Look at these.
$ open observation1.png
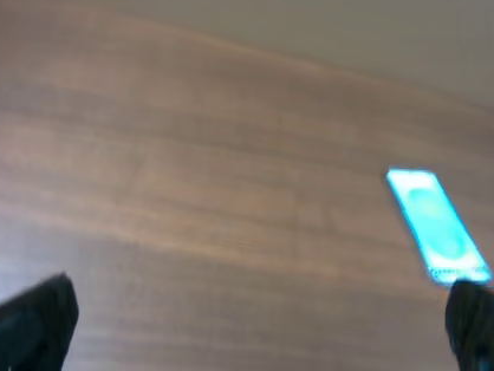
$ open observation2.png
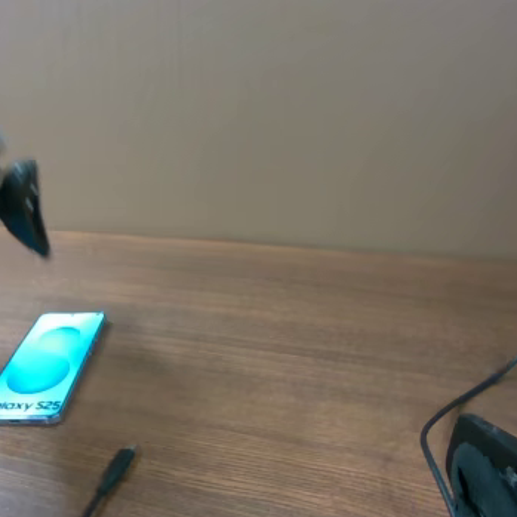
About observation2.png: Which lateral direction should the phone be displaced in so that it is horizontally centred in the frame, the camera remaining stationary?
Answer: right
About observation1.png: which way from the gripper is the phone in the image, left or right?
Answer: right
